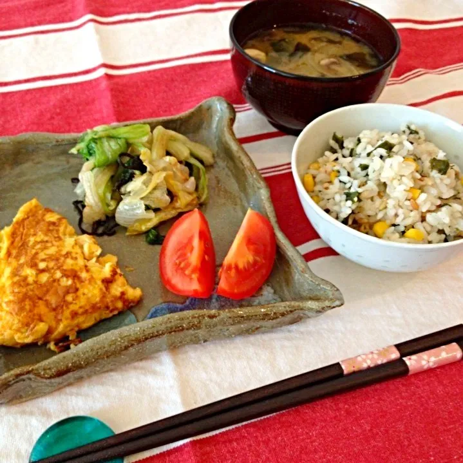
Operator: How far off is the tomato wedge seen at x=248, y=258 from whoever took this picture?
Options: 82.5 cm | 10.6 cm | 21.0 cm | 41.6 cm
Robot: 41.6 cm
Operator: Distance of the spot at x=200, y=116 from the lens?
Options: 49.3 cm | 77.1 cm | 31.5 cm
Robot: 49.3 cm
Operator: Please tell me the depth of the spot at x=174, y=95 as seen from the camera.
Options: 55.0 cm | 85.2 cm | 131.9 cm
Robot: 55.0 cm
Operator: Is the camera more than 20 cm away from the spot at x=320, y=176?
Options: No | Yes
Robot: Yes
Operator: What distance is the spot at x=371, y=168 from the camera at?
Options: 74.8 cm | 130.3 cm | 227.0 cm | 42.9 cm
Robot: 42.9 cm
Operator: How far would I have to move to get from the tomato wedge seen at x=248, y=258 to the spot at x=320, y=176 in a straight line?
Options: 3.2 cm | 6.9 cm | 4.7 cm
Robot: 6.9 cm
